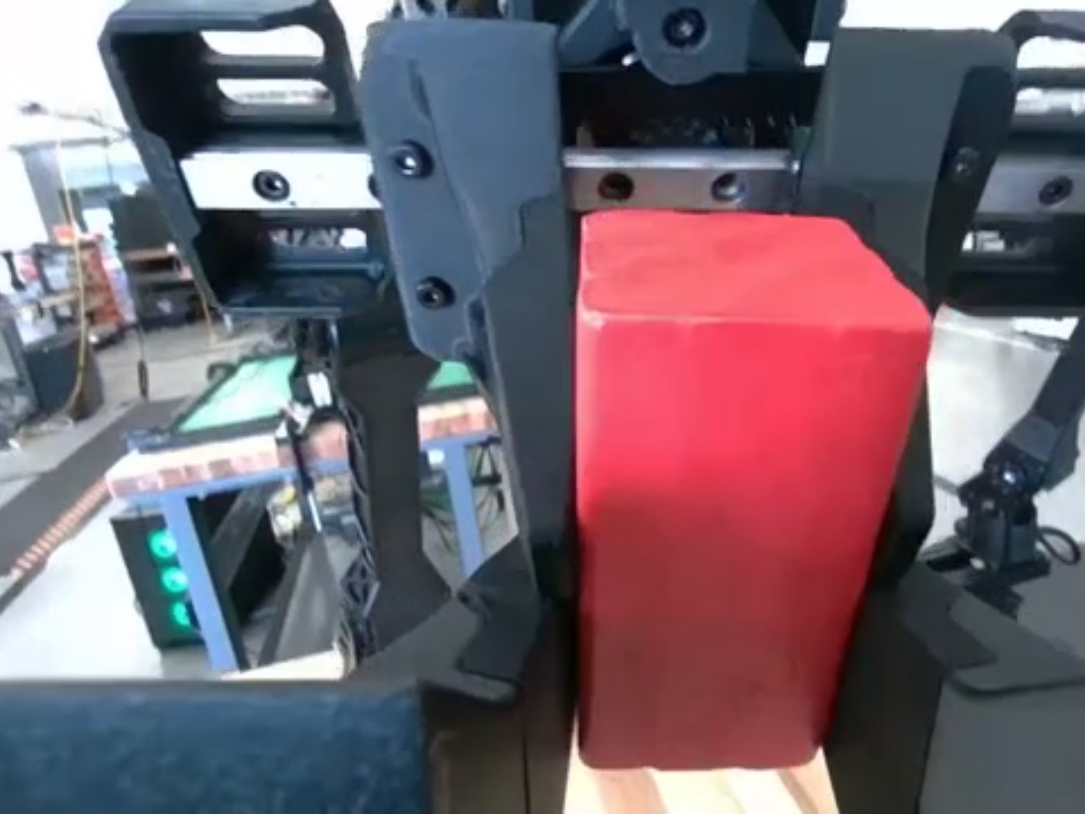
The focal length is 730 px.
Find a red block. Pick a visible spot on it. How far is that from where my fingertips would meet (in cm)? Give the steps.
Where the fingertips would meet: at (692, 541), depth: about 11.0 cm
Red block: at (758, 328), depth: about 6.0 cm
Forward = object depth - fingertip depth = 6.0 - 11.0 = -5.0 cm
Right of the fingertips: about 0.1 cm
Down from the fingertips: about -2.6 cm
Total distance = sqrt(forward^2 + right^2 + down^2) = sqrt((-5.0)^2 + 0.1^2 + (-2.6)^2) = 5.6 cm
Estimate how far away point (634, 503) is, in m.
0.069
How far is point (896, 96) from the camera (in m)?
0.110
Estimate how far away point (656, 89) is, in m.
0.128
